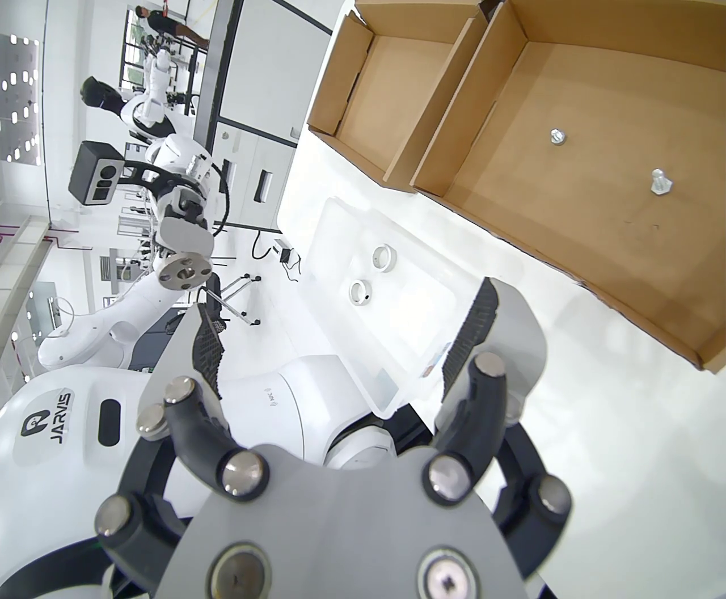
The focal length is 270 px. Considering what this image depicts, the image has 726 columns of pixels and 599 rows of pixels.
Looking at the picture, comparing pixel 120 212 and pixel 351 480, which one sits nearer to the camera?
pixel 351 480

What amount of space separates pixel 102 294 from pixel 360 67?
6.422 metres

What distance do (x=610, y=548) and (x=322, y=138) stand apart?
71.5 cm

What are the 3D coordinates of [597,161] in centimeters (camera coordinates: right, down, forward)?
(24.6, -12.7, 24.4)

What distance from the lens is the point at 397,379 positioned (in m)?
0.448

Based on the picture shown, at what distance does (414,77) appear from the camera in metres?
0.428

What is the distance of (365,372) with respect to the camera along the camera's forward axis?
394 mm

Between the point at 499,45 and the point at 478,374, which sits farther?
the point at 499,45

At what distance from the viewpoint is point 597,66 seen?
0.778 feet

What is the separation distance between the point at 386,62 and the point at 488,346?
59.6 cm

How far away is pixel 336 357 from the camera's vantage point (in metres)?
0.608

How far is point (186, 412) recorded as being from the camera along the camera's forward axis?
0.228ft

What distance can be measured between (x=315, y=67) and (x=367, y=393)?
3.283ft

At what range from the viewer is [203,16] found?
385.3 centimetres

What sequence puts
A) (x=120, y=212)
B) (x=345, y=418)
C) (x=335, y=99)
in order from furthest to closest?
(x=120, y=212), (x=335, y=99), (x=345, y=418)

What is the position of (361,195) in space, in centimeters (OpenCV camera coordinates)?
(2.6, -18.9, 53.4)

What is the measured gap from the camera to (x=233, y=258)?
3.703 meters

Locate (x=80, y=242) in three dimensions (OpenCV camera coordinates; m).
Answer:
(-4.883, -0.910, 4.829)

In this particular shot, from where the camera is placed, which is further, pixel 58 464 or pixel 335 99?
pixel 335 99

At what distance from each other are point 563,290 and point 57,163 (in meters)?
6.918

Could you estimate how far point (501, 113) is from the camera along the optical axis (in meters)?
0.318

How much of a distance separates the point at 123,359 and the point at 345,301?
0.455m

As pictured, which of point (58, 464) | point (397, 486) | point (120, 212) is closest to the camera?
point (397, 486)
